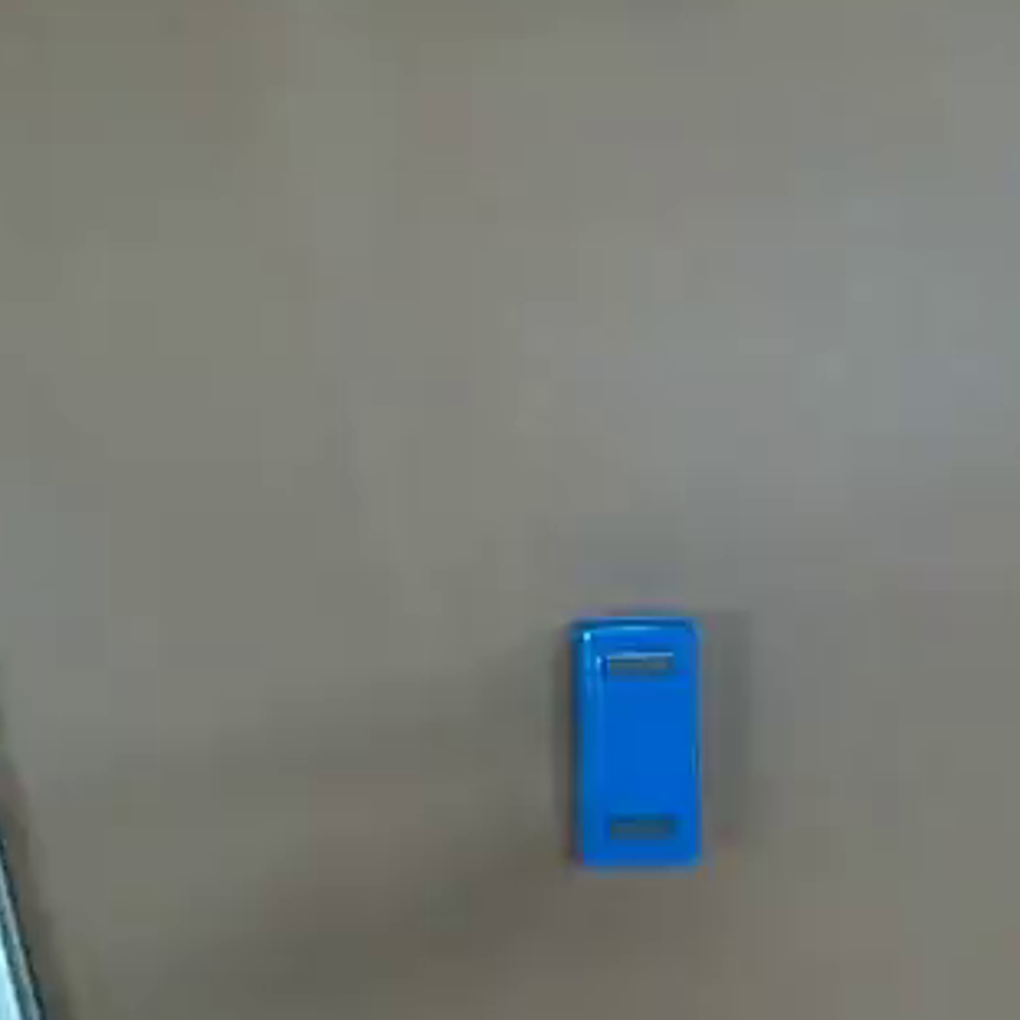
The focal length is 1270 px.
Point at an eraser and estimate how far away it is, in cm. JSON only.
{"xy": [637, 742], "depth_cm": 54.9}
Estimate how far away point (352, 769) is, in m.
0.588
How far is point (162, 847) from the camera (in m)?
0.593
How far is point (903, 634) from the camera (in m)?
0.577
